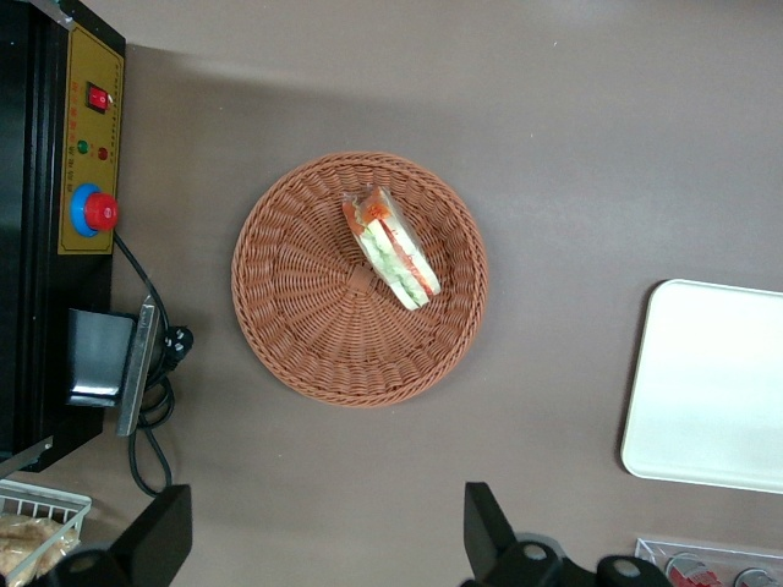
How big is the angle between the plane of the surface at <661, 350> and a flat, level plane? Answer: approximately 0°
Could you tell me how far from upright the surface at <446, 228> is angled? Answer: approximately 41°
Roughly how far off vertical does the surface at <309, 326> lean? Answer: approximately 87°
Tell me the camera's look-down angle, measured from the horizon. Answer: approximately 85°
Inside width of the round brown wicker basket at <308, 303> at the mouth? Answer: approximately 273 mm
